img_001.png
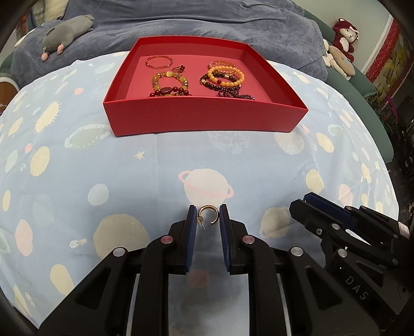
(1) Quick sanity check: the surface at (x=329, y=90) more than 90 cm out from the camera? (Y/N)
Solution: N
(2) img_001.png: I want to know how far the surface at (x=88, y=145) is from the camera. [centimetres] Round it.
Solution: The distance from the camera to the surface at (x=88, y=145) is 15 cm.
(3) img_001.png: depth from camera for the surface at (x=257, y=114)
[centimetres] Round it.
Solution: The image puts the surface at (x=257, y=114) at a depth of 17 cm.
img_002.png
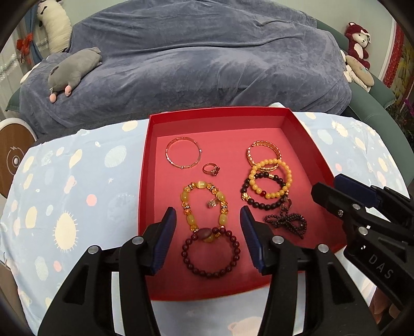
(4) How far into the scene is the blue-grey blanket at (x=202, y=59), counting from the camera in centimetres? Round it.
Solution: The camera sees the blue-grey blanket at (x=202, y=59) at a depth of 63 cm.
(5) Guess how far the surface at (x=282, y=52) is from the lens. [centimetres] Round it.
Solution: The surface at (x=282, y=52) sits 76 cm from the camera.
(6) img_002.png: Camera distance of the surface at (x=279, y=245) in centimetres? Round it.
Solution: Judging by eye, the surface at (x=279, y=245) is 7 cm from the camera.
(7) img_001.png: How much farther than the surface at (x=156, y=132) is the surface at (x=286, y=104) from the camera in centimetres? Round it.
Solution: The range offset of the surface at (x=286, y=104) beyond the surface at (x=156, y=132) is 5 cm.
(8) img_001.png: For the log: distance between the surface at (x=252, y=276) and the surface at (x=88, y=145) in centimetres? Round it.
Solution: A straight line from the surface at (x=252, y=276) to the surface at (x=88, y=145) would be 20 cm long.
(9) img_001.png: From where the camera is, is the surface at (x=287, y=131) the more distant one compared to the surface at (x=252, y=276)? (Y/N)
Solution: Y
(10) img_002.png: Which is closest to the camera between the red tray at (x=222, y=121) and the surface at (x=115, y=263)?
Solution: Comparing the red tray at (x=222, y=121) and the surface at (x=115, y=263), the smaller distance from the camera belongs to the surface at (x=115, y=263).
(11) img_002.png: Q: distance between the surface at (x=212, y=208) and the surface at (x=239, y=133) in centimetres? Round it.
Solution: A string stretched from the surface at (x=212, y=208) to the surface at (x=239, y=133) would measure 14 cm.
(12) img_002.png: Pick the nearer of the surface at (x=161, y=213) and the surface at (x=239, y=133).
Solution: The nearer to the camera, of the surface at (x=161, y=213) and the surface at (x=239, y=133), is the surface at (x=161, y=213).
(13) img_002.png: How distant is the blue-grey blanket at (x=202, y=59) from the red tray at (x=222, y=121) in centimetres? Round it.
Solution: The Euclidean distance from the red tray at (x=222, y=121) to the blue-grey blanket at (x=202, y=59) measures 58 cm.
